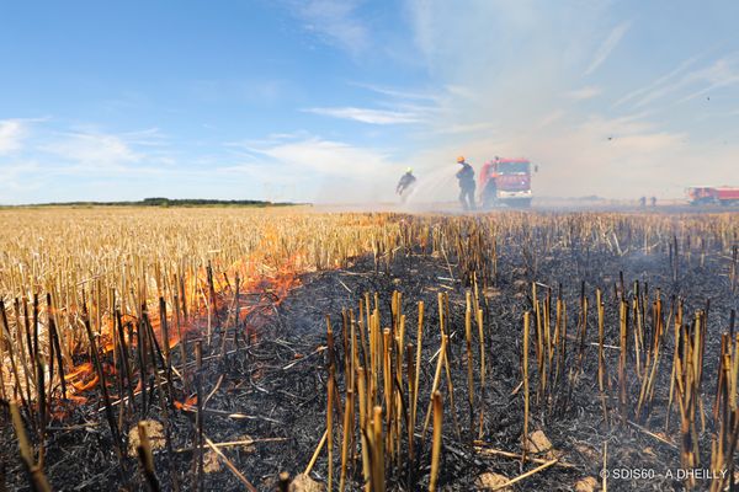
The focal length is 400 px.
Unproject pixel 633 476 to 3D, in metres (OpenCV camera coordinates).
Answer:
(1.52, 1.33, 2.33)

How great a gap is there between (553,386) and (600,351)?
0.44m

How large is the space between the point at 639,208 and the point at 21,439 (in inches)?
1130

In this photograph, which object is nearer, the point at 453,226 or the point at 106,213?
the point at 453,226

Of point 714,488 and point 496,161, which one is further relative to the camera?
point 496,161

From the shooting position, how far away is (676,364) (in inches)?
92.9

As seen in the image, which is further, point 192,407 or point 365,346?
point 192,407

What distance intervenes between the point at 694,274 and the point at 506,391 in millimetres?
5008

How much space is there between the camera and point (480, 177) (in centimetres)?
2877

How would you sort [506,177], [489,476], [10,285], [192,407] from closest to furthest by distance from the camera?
[489,476], [192,407], [10,285], [506,177]

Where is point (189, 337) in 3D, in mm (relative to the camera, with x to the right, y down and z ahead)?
(-1653, 840, 3707)

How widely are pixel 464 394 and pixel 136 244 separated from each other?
7340mm

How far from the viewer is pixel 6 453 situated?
2.30m

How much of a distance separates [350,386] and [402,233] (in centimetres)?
605

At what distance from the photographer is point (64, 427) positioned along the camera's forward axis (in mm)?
2434

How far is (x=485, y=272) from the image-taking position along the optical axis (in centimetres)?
561

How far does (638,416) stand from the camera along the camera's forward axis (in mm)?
2740

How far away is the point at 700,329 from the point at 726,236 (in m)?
8.11

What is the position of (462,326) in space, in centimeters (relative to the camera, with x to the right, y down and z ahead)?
(97, 84, 421)

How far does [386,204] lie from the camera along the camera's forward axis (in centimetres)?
3625

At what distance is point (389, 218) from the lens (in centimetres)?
1470

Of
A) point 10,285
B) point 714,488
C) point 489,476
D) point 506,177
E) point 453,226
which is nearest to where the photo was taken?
point 714,488

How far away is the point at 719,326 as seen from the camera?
4.23 meters
